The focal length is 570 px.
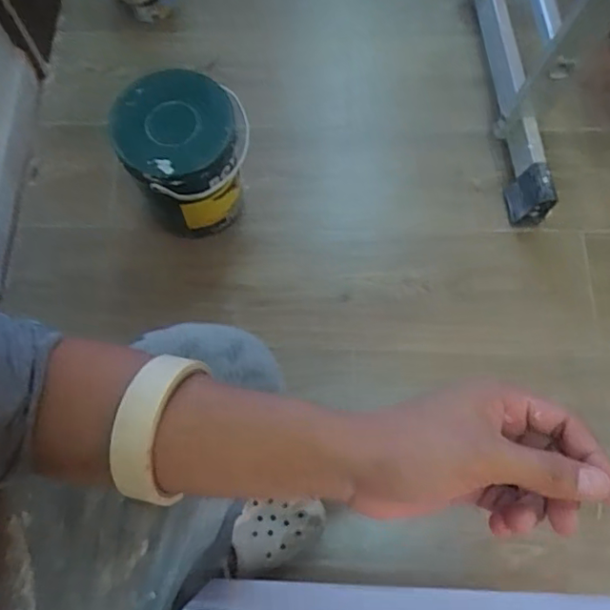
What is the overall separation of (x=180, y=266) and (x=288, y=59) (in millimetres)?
472

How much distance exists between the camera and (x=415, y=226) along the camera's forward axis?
990mm

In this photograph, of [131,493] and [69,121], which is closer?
[131,493]

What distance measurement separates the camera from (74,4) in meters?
1.132

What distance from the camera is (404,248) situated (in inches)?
38.17

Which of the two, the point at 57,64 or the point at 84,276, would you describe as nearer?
the point at 84,276

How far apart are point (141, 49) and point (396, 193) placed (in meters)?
0.536

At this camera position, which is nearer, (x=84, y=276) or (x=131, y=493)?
(x=131, y=493)

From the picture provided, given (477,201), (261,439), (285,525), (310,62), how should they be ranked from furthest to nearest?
1. (310,62)
2. (477,201)
3. (285,525)
4. (261,439)

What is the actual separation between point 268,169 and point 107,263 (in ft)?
1.059

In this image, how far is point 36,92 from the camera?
1.005 metres

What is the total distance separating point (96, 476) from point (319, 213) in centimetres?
71.9

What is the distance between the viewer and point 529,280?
942 mm

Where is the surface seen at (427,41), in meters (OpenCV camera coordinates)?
(0.237, -0.511, 1.110)

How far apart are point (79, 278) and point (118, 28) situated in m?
0.526

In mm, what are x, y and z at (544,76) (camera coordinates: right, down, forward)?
(361, -343, 862)

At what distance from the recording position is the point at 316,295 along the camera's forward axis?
36.72 inches

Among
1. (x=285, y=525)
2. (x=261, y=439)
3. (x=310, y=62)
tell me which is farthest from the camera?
(x=310, y=62)

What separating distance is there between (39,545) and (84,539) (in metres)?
0.033

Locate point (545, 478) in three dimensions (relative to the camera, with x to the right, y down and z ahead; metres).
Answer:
(0.120, 0.087, 0.285)

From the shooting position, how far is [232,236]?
961mm

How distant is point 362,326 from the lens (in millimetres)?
922

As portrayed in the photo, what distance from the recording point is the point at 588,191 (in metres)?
1.011
